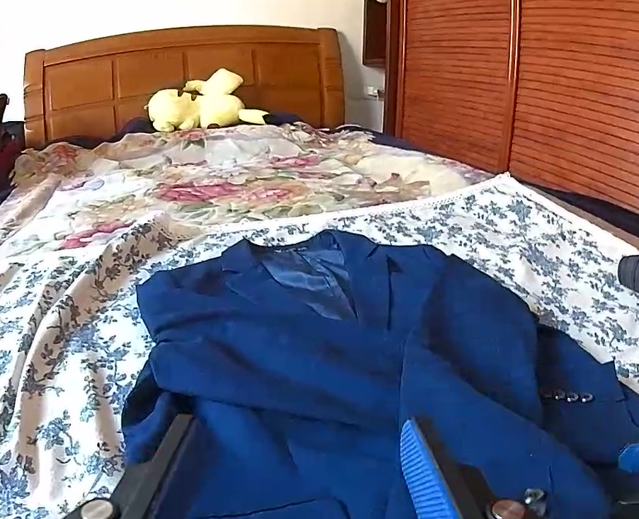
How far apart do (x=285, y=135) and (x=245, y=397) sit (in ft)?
4.716

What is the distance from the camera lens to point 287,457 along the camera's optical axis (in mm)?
284

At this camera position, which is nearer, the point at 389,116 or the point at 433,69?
the point at 433,69

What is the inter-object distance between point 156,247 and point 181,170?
0.706 metres

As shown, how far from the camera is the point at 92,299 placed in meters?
0.519

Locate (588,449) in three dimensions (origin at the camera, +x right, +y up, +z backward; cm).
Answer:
(21.5, -14.2, -27.2)

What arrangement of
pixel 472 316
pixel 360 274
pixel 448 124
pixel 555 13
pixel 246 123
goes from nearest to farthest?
pixel 472 316
pixel 360 274
pixel 555 13
pixel 448 124
pixel 246 123

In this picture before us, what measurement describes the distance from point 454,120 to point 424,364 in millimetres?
1310

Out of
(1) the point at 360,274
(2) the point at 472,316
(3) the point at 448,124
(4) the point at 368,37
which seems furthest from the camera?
(4) the point at 368,37

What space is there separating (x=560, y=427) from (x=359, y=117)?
2.094 meters

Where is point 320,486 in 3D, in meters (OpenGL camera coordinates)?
(0.001, -0.146, -0.255)

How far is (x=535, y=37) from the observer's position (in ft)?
3.318

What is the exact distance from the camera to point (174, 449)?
8.5 cm

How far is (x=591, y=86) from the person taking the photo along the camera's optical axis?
88.0cm

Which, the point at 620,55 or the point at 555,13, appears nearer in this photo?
the point at 620,55

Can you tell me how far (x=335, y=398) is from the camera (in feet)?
1.118

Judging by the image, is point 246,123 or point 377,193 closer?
point 377,193

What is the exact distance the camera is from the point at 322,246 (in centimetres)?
65.9

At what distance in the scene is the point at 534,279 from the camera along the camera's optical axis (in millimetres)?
600

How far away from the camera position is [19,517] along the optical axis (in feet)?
0.715

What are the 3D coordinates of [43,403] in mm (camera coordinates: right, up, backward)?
(-260, -128, -333)

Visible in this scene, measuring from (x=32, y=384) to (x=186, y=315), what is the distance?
180mm

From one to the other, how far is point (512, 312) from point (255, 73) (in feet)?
5.676
